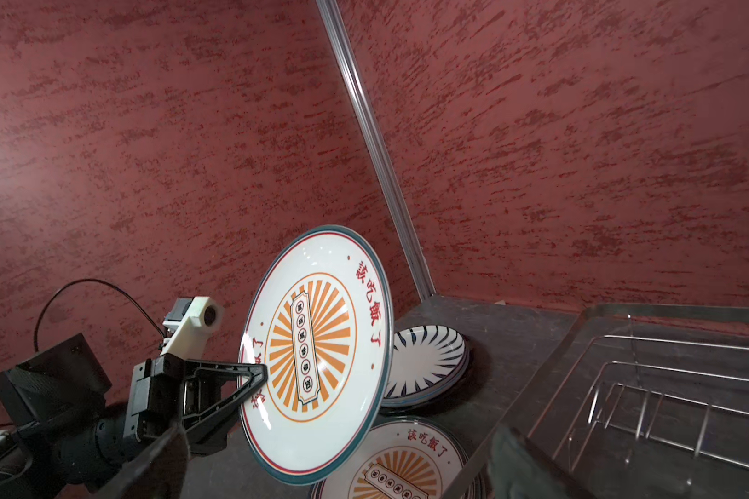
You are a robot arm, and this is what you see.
If you want to line up with the dish rack at pixel <648, 405>, is it a left or a right move?
Right.

What's the straight-line gap from fingertip to the top plate at pixel <320, 315>? Answer in inches.
6.4 in.

how far do the fingers have to go forward to get to the dish rack at pixel <648, 405>
Answer in inches.
7.0 in.

